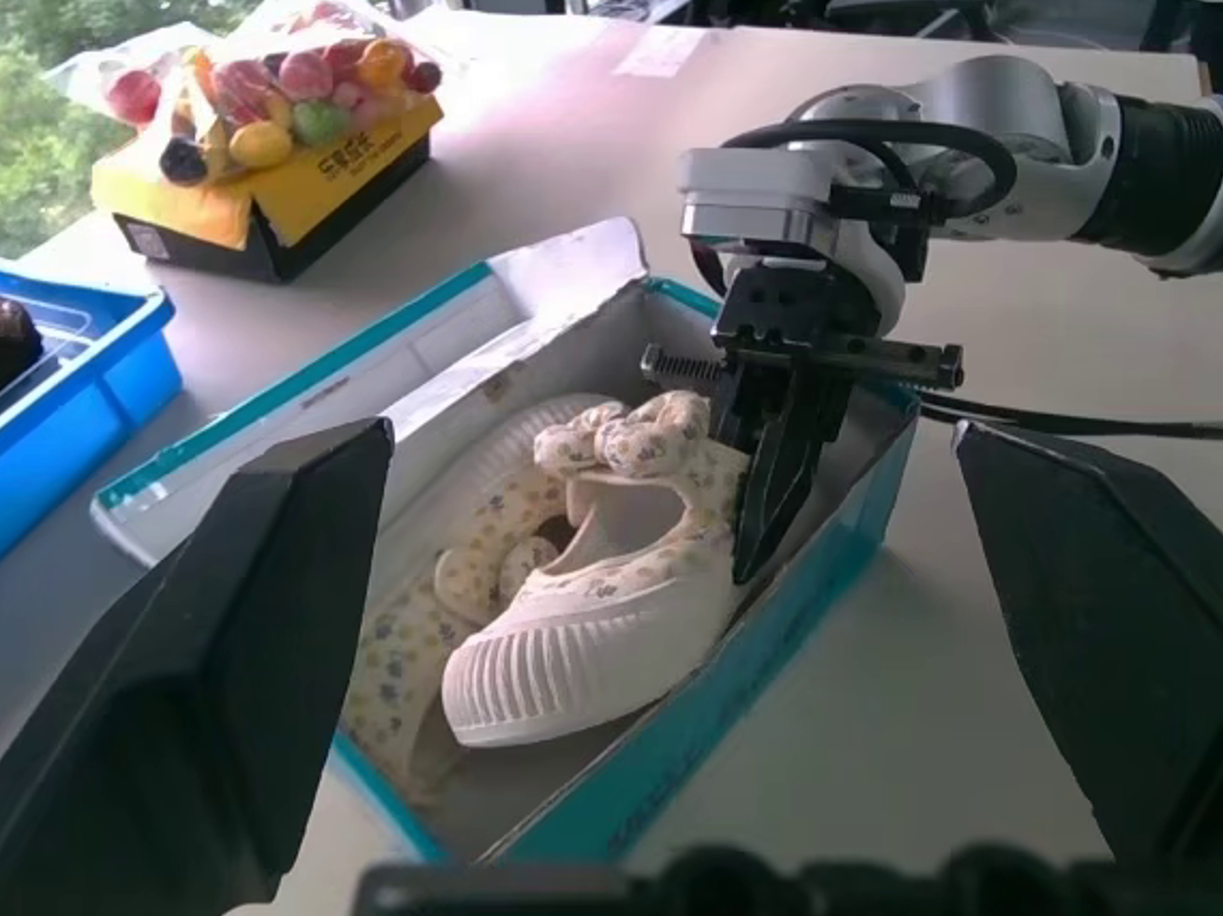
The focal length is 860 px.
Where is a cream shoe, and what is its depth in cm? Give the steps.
Position in the image: (608, 601)
Edge pixels: (548, 739), (685, 392)
Size in pixels = sqrt((685 - 548)^2 + (739 - 392)^2) = 373 px
Real size ≈ 10.7 cm
Depth = focal length * real size / size in pixels = 860 * 10.7 / 373 = 24.7 cm
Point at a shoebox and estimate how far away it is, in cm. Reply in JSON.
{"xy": [779, 623], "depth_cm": 26.9}
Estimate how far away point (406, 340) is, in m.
0.358
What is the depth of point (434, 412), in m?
0.300
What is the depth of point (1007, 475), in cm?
9.2
